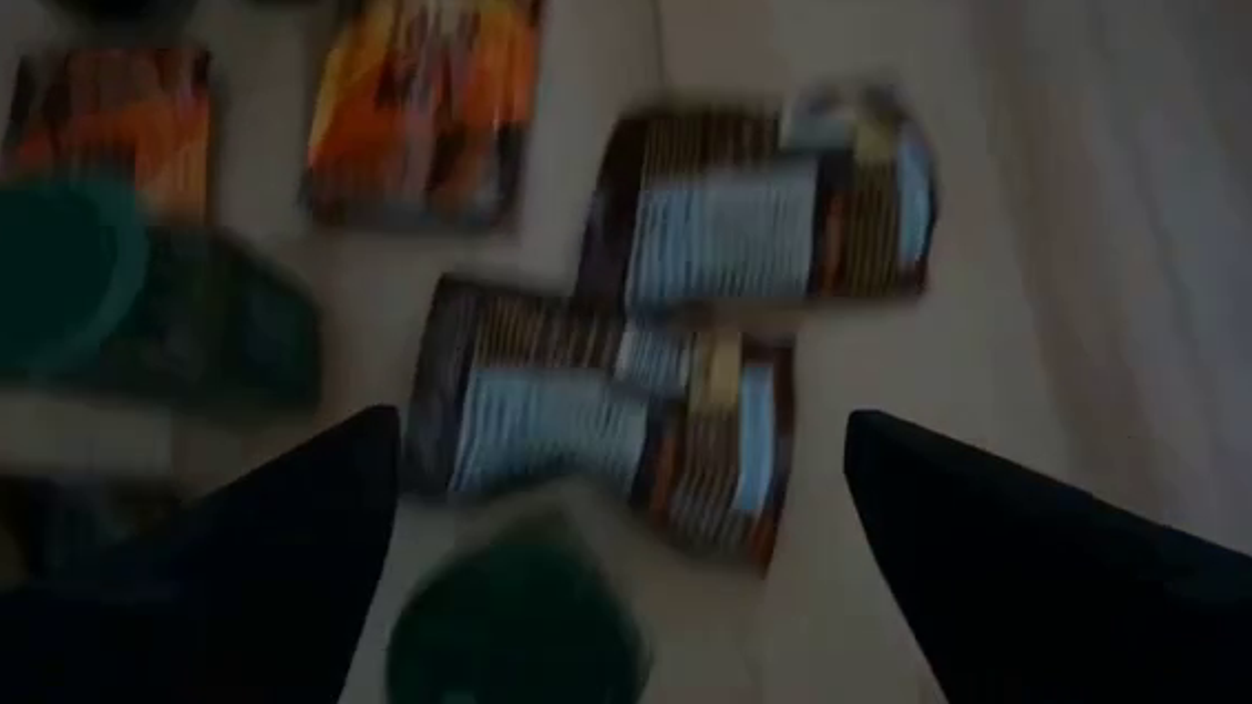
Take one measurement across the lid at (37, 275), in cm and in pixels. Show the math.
True size ≈ 4.0 cm
Opposite edges: (37, 180), (37, 370)
Size in the image = 370 - 180 = 190 px
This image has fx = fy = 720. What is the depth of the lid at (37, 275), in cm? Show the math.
Depth = focal length × true size / size in the image = 720 × 4.0 / 190 = 15.2 cm
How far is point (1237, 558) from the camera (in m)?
0.063
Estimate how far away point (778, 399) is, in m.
0.222
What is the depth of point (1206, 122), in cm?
26.4
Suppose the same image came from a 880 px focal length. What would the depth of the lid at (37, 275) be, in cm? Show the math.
Depth = focal length × true size / size in the image = 880 × 4.0 / 190 = 18.5 cm
